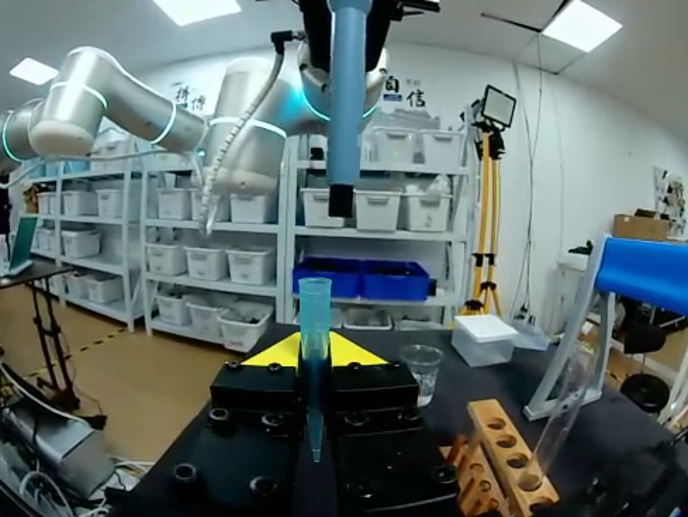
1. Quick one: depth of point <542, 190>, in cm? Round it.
224
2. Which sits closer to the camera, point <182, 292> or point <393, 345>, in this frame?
point <393, 345>
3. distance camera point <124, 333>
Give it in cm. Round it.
191
